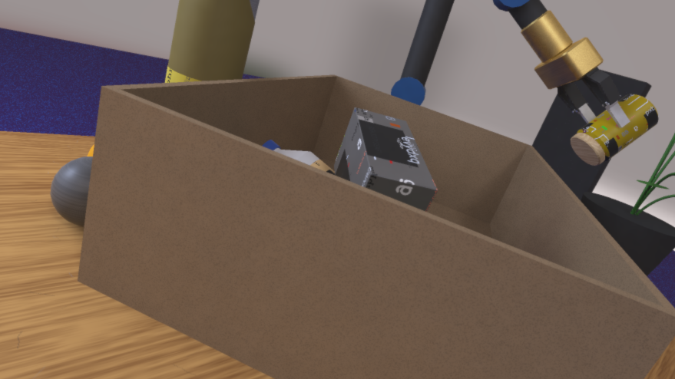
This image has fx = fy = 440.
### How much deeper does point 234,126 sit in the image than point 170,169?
Approximately 203 mm

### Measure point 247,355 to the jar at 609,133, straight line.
Approximately 767 mm

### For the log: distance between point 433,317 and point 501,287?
Approximately 48 mm

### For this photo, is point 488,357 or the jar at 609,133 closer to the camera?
Point 488,357

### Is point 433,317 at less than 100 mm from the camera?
No

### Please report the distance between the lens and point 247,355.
Approximately 339 mm

